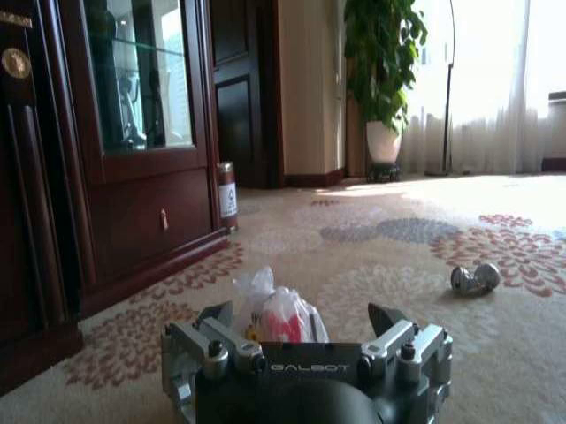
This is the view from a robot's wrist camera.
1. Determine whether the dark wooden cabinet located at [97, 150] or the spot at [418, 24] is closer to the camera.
the dark wooden cabinet located at [97, 150]
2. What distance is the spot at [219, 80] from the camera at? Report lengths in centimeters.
279.9 cm
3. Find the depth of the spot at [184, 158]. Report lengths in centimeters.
109.2 cm
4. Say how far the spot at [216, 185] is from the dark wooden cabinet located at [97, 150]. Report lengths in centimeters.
46.8 cm
